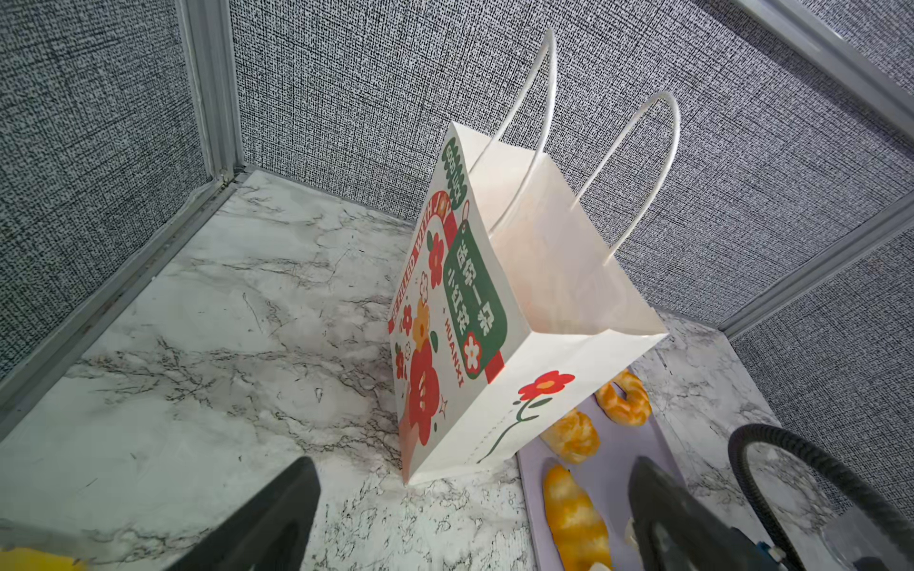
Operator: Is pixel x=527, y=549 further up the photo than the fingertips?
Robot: No
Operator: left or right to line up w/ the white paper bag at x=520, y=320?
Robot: Right
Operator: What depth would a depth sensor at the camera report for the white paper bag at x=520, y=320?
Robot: 16.6 cm
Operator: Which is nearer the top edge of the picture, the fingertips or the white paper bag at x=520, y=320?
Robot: The white paper bag at x=520, y=320
